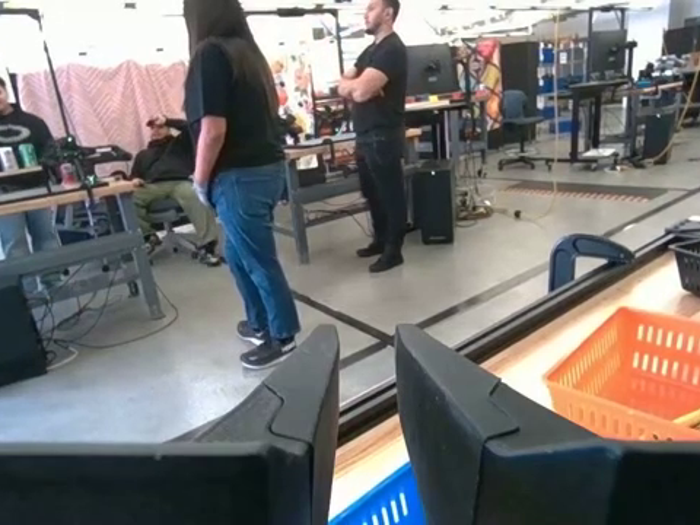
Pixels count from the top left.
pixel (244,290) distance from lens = 2.03 metres
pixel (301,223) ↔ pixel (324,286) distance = 0.61 metres
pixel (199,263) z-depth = 3.73 metres
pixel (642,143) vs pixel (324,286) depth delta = 2.05 metres
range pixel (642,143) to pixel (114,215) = 5.11 metres
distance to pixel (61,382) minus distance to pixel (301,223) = -1.21 metres
